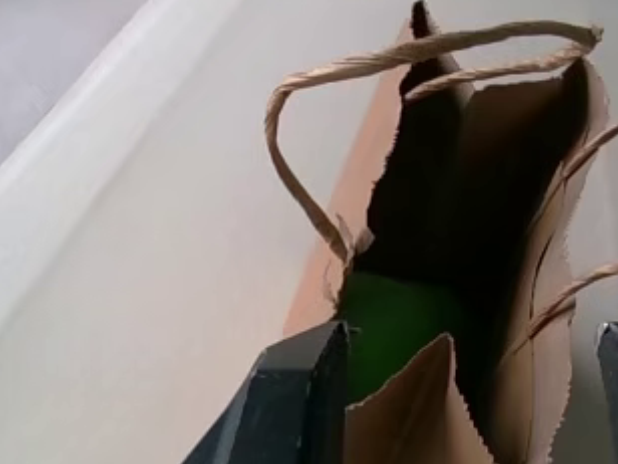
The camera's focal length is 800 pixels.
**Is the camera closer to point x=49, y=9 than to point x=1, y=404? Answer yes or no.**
No.

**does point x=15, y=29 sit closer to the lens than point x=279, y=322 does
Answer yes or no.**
No.

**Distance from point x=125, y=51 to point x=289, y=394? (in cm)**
41.0

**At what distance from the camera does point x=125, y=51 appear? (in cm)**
45.6

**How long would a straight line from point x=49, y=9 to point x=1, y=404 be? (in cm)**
27.6

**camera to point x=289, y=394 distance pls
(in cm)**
7.4

